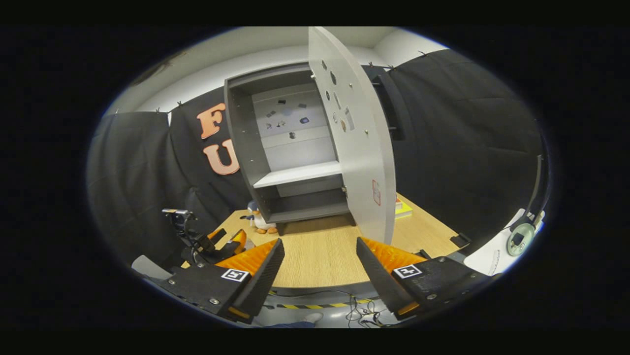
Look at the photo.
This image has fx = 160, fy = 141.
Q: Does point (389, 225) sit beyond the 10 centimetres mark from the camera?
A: yes
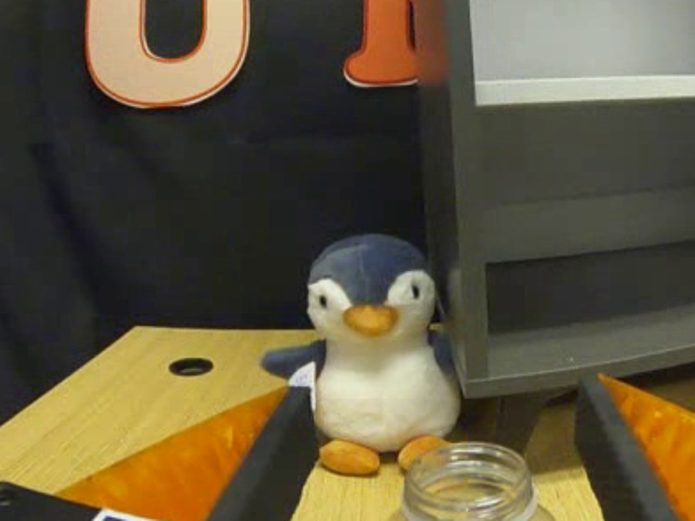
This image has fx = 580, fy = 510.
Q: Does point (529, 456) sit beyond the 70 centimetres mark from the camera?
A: no
